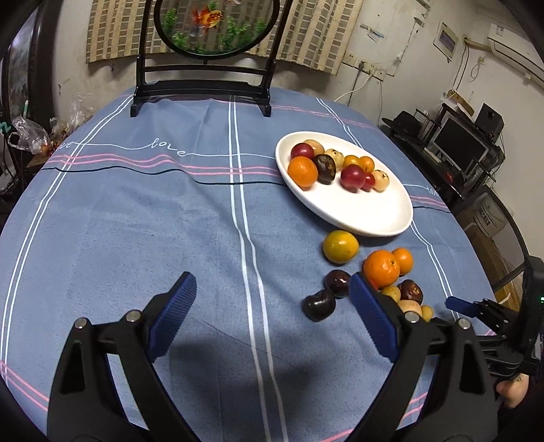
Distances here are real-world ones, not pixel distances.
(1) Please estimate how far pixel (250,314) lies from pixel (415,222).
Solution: I get 0.341m.
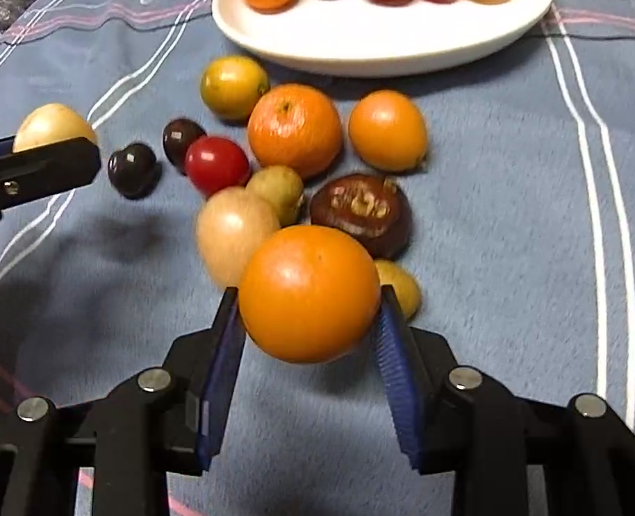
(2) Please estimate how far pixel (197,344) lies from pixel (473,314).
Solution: I get 0.109m.
